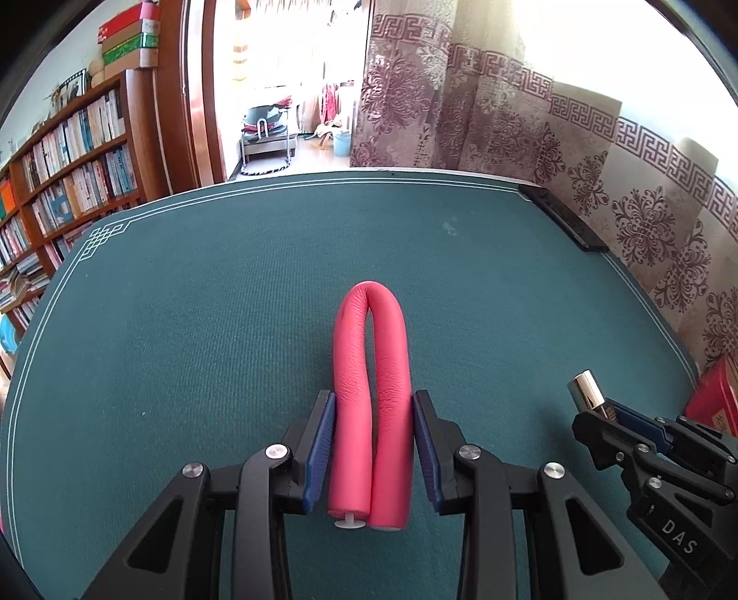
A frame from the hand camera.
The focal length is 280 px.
teal table mat pixel:
<207, 323>
depth of point <597, 261>:
28.8 centimeters
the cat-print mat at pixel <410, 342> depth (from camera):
cat-print mat not found
